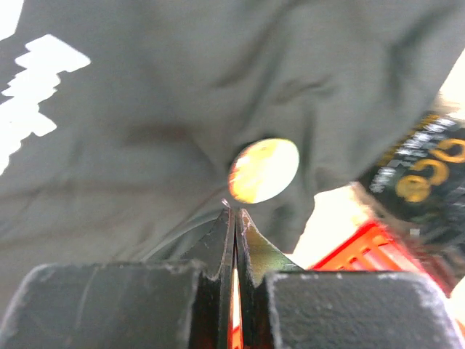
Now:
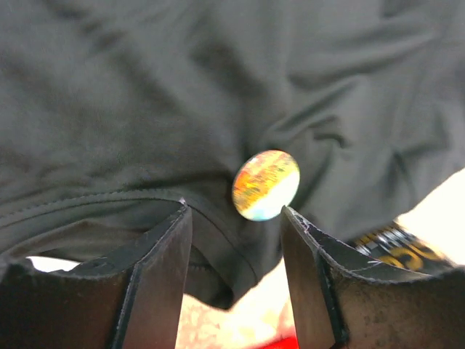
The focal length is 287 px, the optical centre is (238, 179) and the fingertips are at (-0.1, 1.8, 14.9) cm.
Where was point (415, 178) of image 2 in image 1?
[420, 69]
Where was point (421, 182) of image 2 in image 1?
[433, 66]
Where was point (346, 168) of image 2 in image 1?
[335, 103]
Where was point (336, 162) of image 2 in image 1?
[320, 106]
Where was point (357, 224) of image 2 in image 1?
[371, 150]
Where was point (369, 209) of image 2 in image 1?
[381, 127]
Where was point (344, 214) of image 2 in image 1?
[355, 147]
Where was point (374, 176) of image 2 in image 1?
[373, 89]
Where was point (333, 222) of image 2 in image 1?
[347, 160]
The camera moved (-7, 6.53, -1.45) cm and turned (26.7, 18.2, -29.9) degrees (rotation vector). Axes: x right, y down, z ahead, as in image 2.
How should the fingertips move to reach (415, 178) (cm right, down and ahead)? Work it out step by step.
Match in image 1: (420, 69)
Lens distortion: small
Without the rotation = (420, 69) rotated by (-26.7, -18.2, 29.9) degrees = (306, 277)
Parallax in x = 306 - 415 = -109 px
Pixels from centre = 306 - 238 = 68 px
Depth = (focal length * move right - pixels from centre * move ahead) / parallax = (287 * (-7) - 68 * (-1.45)) / (-109) = (-2009 - (-98.6)) / (-109) = -1910.4 / (-109) = 17.5 cm
Right of the camera = (x - centre x) * depth / focal length = (415 - 238) * 17.5 / 287 = 10.8 cm
Down from the camera = (y - centre y) * depth / focal length = (178 - 179) * 17.5 / 287 = -0.1 cm
From the fingertips = (right, down, depth) - fingertips = (10.8, -0.1, 17.5) - (-0.1, 1.8, 14.9) = (10.9, -1.9, 2.6) cm
Between the fingers? no
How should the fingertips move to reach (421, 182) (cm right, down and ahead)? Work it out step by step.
Match in image 1: (433, 66)
Lens distortion: small
Without the rotation = (433, 66) rotated by (-26.7, -18.2, 29.9) degrees = (315, 280)
Parallax in x = 315 - 421 = -106 px
Pixels from centre = 315 - 238 = 77 px
Depth = (focal length * move right - pixels from centre * move ahead) / parallax = (287 * (-7) - 77 * (-1.45)) / (-106) = (-2009 - (-111.65)) / (-106) = -1897.35 / (-106) = 17.9 cm
Right of the camera ≈ 11.6 cm
Down from the camera ≈ 0.2 cm
From the fingertips = (right, down, depth) - fingertips = (11.6, 0.2, 17.9) - (-0.1, 1.8, 14.9) = (11.7, -1.6, 3.0) cm
Between the fingers? no
